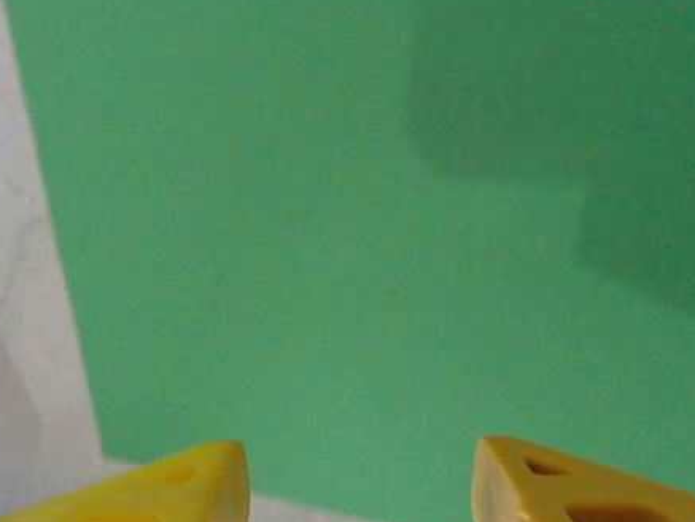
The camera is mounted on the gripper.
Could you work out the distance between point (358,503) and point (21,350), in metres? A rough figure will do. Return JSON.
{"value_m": 0.15}
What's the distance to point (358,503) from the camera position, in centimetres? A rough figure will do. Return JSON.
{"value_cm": 16}
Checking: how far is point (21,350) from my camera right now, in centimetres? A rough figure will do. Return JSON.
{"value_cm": 23}
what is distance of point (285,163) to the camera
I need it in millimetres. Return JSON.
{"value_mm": 147}
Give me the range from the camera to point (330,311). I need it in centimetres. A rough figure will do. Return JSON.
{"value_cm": 15}
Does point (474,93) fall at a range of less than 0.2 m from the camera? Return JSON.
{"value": true}
